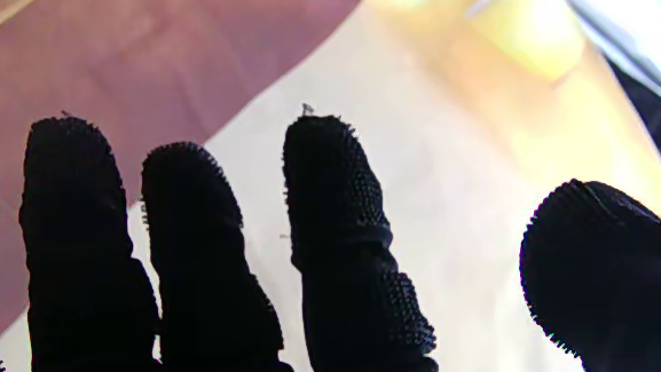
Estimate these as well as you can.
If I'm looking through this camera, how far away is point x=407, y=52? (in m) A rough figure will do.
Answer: That's 1.02 m.
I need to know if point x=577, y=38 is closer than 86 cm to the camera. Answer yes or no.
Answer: no
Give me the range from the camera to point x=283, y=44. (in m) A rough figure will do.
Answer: 0.90 m or so.
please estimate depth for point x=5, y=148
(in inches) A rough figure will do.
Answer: About 28 in.
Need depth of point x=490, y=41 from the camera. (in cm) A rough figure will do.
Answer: Estimated at 113 cm.
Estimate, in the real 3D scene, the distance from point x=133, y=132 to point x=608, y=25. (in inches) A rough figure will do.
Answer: It comes to 40 in.
